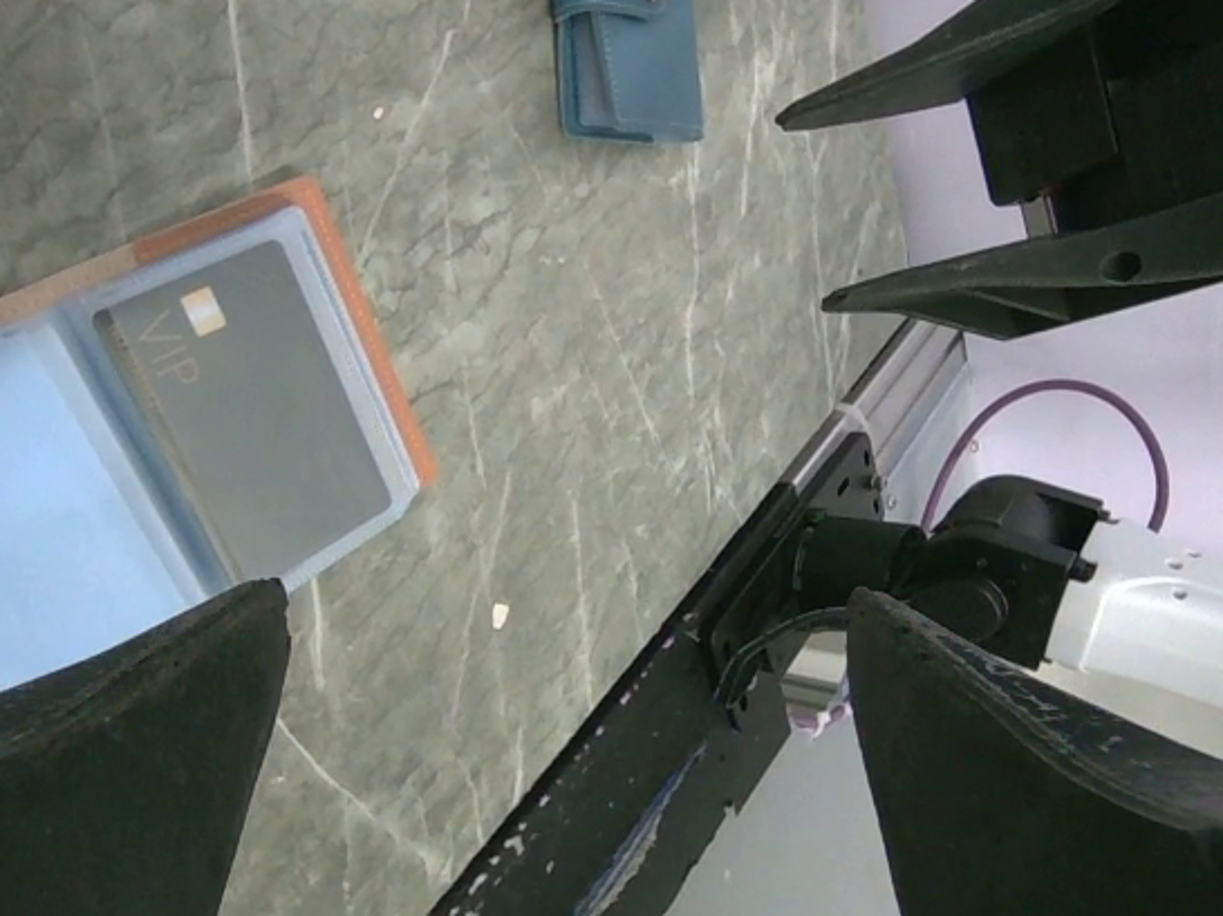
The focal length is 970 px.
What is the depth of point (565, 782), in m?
0.407
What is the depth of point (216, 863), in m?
0.123
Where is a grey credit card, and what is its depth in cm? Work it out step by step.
Position in the image: (211, 339)
Edge pixels: (184, 277), (312, 551)
Size in the image = √((312 - 184)² + (551 - 277)²) = 302 px
Physical size ≈ 8.3 cm
Depth = focal length · physical size / size in the image = 970 · 8.3 / 302 = 26.7 cm
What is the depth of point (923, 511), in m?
0.693
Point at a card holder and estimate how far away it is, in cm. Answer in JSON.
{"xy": [655, 104], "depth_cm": 38.2}
